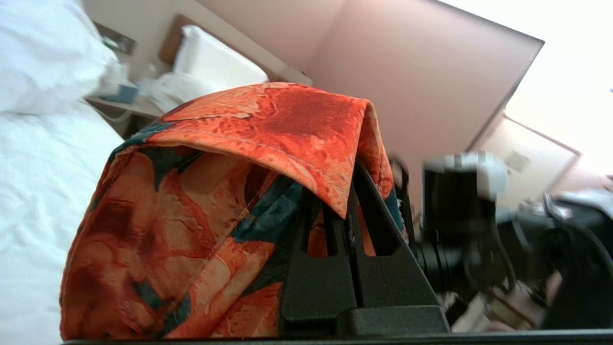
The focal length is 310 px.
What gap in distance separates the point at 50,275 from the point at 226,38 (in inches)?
69.67

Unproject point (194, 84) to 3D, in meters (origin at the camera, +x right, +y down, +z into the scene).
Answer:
(-0.566, -0.466, 1.579)

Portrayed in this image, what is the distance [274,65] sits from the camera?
224.9cm

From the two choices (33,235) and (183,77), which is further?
(183,77)

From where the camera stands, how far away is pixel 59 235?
0.535 meters

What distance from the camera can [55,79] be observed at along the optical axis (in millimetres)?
812

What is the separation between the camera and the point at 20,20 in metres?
0.712

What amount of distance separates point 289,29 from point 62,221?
77.75 inches

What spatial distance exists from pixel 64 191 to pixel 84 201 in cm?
4.1

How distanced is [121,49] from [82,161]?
43.56 inches

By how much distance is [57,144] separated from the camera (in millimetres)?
775

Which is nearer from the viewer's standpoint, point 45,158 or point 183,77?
point 45,158

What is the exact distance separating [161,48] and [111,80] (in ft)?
2.270

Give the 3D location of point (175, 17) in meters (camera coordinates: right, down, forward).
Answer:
(-0.697, -0.856, 1.668)

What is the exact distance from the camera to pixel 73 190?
658mm

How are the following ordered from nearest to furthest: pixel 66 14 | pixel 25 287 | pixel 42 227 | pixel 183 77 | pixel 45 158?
pixel 25 287, pixel 42 227, pixel 45 158, pixel 66 14, pixel 183 77

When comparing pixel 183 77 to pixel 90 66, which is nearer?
pixel 90 66

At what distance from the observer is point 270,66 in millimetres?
2237

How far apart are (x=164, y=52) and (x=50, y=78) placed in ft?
3.438

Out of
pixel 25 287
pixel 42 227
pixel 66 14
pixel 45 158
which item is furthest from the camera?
pixel 66 14

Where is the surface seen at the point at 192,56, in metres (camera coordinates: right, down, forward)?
(-0.617, -0.648, 1.690)

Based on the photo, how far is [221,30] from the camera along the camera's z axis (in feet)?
6.139

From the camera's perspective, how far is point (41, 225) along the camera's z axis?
0.534 metres
